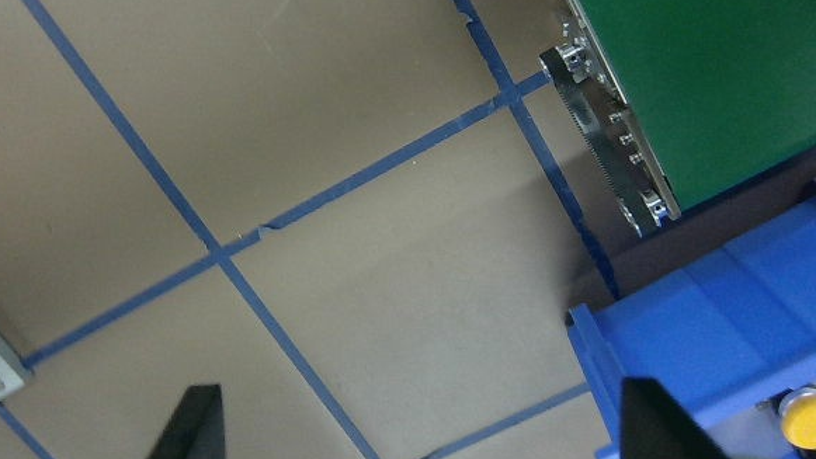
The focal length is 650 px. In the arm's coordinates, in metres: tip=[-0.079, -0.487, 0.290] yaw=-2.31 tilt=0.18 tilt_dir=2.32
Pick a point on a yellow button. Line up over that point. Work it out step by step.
Yellow button: pixel (795, 427)
Going straight down, the gripper lands at: (395, 126)
Error right in the picture ≈ 0.260 m
Error up in the picture ≈ -0.195 m
Picture right, in the arm's axes = (cos(yaw), sin(yaw)) = (cos(-2.31), sin(-2.31)) = (-0.674, -0.739)
Picture up, in the arm's axes = (-sin(yaw), cos(yaw)) = (0.739, -0.674)
Move = error right * picture right + error up * picture up = 0.260 * (-0.674, -0.739) + (-0.195) * (0.739, -0.674) = (-0.319, -0.061) m
Target = tip + move = (-0.079, -0.487) + (-0.319, -0.061) = (-0.398, -0.548) m
Length of the move = sqrt((-0.319)^2 + (-0.061)^2) = 0.325 m
Lined up to begin with (within 0.02 m)? 0.325 >= 0.02, so no
